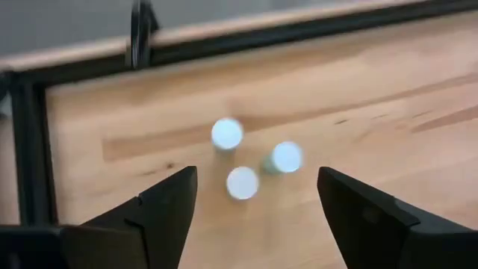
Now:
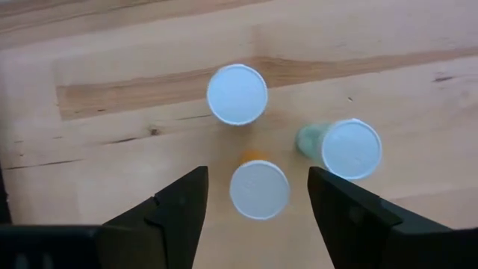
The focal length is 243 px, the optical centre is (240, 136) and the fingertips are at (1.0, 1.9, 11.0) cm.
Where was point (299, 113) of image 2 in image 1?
[262, 147]
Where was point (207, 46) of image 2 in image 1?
[204, 110]
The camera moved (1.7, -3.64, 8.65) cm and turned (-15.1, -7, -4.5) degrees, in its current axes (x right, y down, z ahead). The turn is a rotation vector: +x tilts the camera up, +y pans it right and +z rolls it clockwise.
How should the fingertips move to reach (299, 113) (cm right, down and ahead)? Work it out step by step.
Match in image 1: (262, 147)
Lens distortion: small
Without the rotation = (262, 147) rotated by (15.1, 7, 4.5) degrees = (295, 85)
Parallax in y = 85 - 113 = -28 px
Pixels from centre = 85 - 136 = -51 px
Depth = (focal length * move down - pixels from centre * move ahead) / parallax = (243 * (-3.64) - (-51) * 8.65) / (-28) = (-884.52 - (-441.15)) / (-28) = -443.37 / (-28) = 15.8 cm
Right of the camera = (x - centre x) * depth / focal length = (299 - 240) * 15.8 / 243 = 3.8 cm
Down from the camera = (y - centre y) * depth / focal length = (113 - 136) * 15.8 / 243 = -1.5 cm
From the fingertips = (right, down, depth) - fingertips = (3.8, -1.5, 15.8) - (1.0, 1.9, 11.0) = (2.8, -3.4, 4.8) cm
Between the fingers? no
